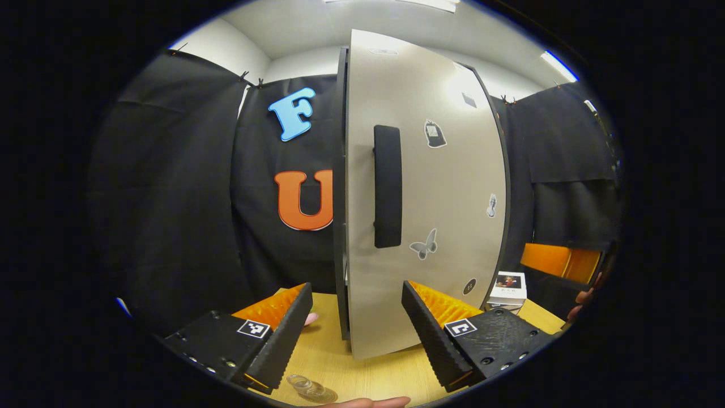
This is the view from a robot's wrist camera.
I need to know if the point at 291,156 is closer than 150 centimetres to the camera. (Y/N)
Y
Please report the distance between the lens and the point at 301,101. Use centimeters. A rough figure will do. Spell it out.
seventy-eight centimetres
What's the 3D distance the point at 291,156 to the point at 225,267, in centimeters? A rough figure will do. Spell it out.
seventy centimetres
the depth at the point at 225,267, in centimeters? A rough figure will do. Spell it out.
sixty-six centimetres
